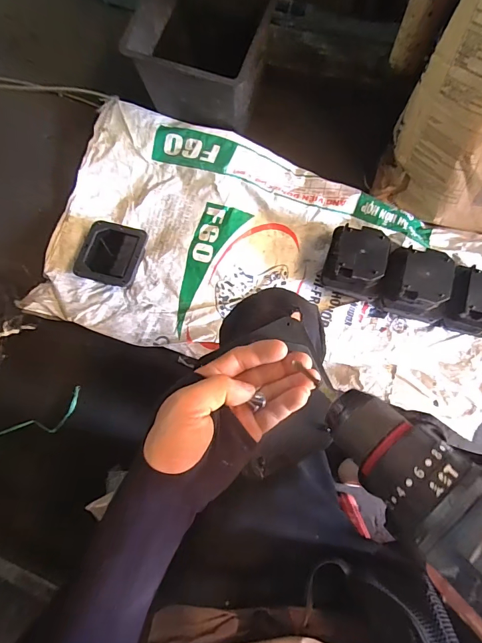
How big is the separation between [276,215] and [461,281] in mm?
432

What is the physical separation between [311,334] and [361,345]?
1.429 ft

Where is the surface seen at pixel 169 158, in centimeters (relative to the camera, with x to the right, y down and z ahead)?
(-16.8, -39.1, 91.9)

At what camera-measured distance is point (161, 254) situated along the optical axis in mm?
920

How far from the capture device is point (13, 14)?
113.2cm

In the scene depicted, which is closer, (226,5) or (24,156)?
(226,5)

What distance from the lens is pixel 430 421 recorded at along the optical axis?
0.789 meters

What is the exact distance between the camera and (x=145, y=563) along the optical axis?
0.878ft

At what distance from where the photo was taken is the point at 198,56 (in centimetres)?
91.9

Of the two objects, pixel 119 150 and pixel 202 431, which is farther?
pixel 119 150

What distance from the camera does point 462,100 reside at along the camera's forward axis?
0.682 metres

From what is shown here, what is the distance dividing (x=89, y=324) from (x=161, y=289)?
176mm

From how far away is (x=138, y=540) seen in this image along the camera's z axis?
10.37 inches

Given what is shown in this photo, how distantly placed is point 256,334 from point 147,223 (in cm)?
62.4

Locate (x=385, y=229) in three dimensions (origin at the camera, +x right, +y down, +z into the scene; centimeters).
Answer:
(32.9, -20.8, 83.5)

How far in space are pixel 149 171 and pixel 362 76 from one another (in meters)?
0.596

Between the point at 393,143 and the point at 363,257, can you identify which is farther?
the point at 393,143

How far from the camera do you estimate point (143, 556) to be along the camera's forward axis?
10.47 inches

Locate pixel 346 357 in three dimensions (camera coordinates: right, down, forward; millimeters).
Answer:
(239, 81, 828)

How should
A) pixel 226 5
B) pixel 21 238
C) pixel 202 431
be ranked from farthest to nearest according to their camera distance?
pixel 21 238 > pixel 226 5 > pixel 202 431

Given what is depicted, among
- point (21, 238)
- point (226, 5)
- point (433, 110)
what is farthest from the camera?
point (21, 238)

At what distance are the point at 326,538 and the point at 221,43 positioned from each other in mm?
1028

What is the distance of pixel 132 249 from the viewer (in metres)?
0.884
